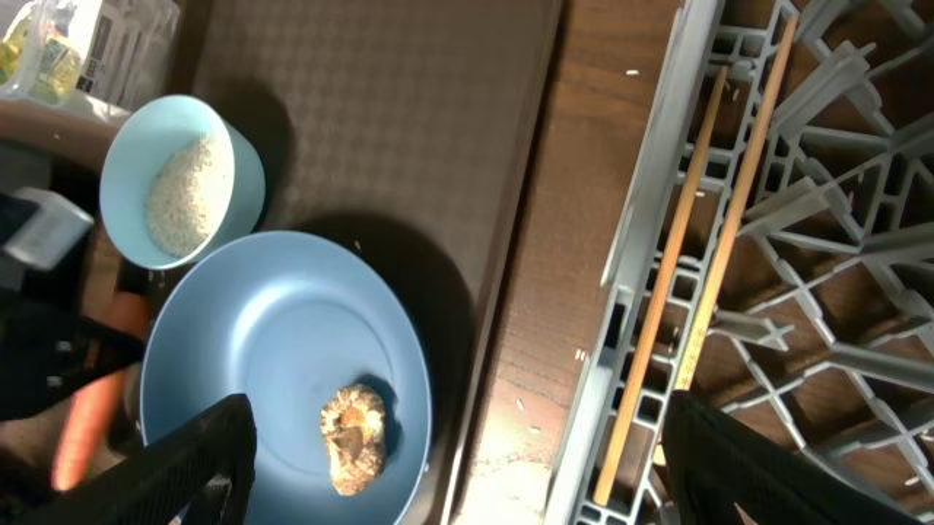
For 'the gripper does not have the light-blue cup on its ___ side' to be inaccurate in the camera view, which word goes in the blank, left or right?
Left
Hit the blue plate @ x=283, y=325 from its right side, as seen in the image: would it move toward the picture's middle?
No
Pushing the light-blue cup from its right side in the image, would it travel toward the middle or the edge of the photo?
The edge
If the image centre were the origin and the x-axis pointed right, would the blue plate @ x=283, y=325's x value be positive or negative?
Negative
